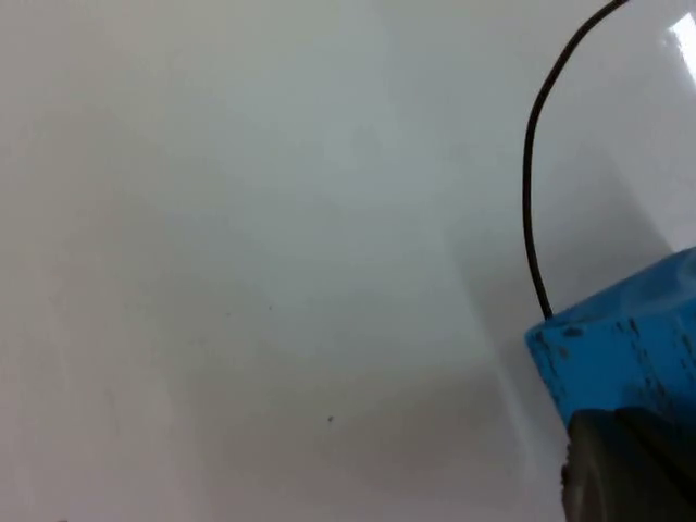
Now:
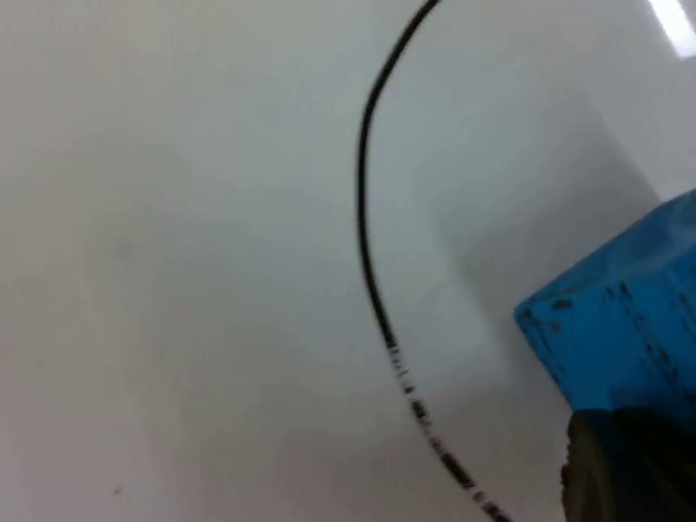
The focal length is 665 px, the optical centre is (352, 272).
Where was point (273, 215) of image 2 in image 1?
[447, 198]
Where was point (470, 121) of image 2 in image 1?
[616, 128]
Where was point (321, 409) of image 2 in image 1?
[482, 371]
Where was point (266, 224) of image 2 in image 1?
[442, 206]
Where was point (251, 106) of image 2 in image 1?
[433, 100]
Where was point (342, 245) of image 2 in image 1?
[504, 229]
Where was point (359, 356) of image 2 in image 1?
[515, 327]
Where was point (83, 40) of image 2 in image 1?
[296, 32]
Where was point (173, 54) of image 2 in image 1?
[370, 50]
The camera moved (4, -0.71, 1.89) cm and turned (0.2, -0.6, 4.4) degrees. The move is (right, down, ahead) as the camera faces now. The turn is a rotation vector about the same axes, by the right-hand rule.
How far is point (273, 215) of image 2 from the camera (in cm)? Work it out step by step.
Match in image 1: (447, 198)
Lens distortion: small
Without the rotation = (447, 198) rotated by (-0.2, 0.6, -4.4) degrees = (448, 193)
Shift in x = 448 − 273 = 175 px
Pixels from centre = 448 − 352 = 96 px
Depth = (focal length × move right − pixels from centre × move ahead) ÷ shift = (665 × 4 − 96 × 1.89) ÷ 175 = (2660 − 181.44) ÷ 175 = 2478.56 ÷ 175 = 14.2 cm
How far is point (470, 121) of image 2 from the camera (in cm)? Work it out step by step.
Match in image 1: (616, 128)
Lens distortion: small
Without the rotation = (616, 128) rotated by (-0.2, 0.6, -4.4) degrees = (612, 110)
Shift in x = 612 − 470 = 142 px
Pixels from centre = 612 − 352 = 260 px
Depth = (focal length × move right − pixels from centre × move ahead) ÷ shift = (665 × 4 − 260 × 1.89) ÷ 142 = (2660 − 491.4) ÷ 142 = 2168.6 ÷ 142 = 15.3 cm
